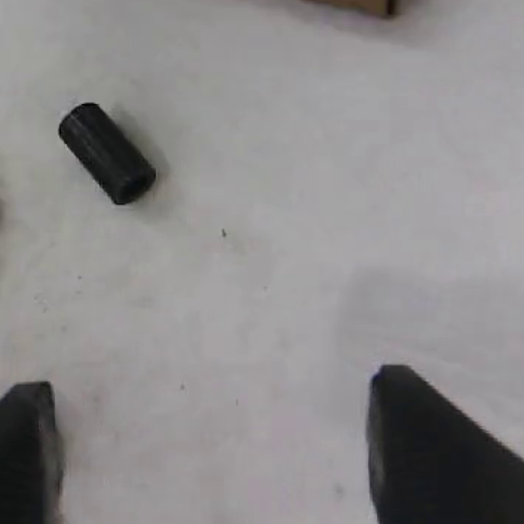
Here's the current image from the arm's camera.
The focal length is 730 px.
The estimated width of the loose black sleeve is 2 cm.
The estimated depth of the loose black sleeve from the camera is 24 cm.
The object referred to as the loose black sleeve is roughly 4 cm long.
